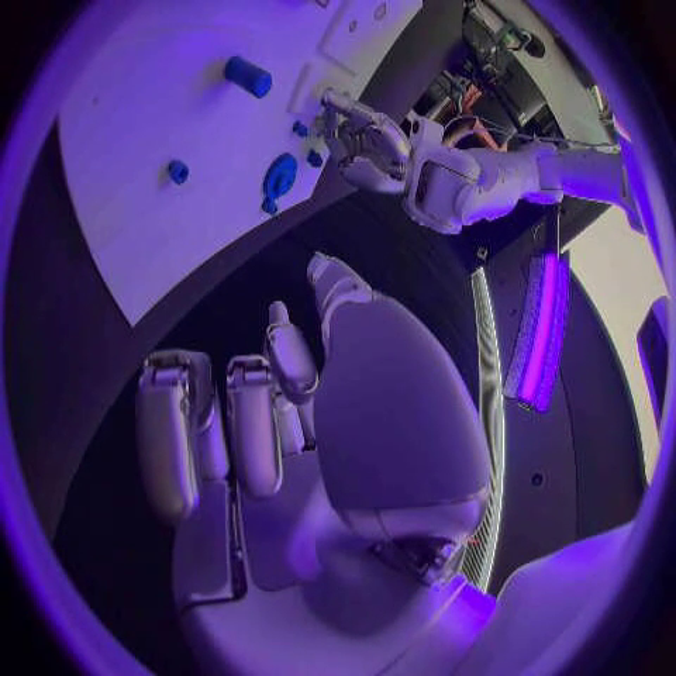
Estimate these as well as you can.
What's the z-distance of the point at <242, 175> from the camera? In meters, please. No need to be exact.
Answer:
0.18m.
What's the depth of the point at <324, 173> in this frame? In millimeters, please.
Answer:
372mm.
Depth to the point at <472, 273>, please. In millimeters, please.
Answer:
2121mm.
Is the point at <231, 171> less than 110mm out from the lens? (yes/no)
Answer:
No.
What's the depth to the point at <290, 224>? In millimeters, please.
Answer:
432mm.
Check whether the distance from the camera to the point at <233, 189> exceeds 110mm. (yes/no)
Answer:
Yes.
